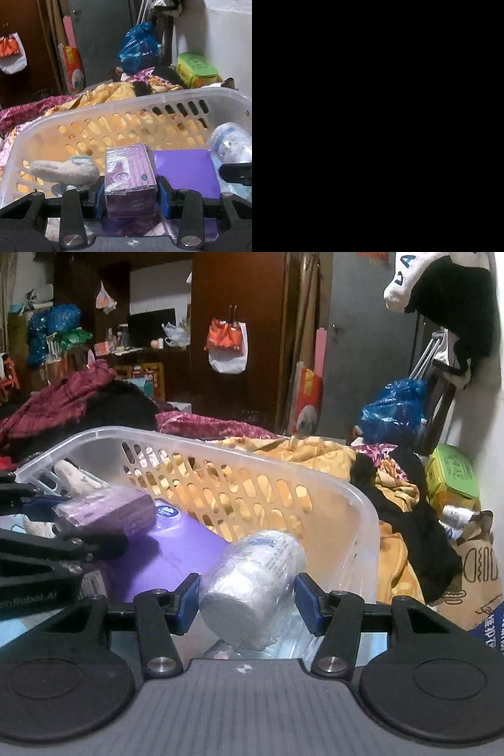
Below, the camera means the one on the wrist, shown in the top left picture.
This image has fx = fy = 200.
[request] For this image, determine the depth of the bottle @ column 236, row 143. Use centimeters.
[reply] approximately 17cm
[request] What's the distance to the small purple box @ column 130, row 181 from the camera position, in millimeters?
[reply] approximately 130mm
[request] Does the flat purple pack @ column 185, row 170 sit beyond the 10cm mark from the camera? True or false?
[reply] true
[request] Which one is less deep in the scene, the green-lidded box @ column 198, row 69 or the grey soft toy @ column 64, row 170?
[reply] the grey soft toy
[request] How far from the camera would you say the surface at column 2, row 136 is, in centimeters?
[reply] approximately 100cm
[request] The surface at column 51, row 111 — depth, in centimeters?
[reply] approximately 105cm
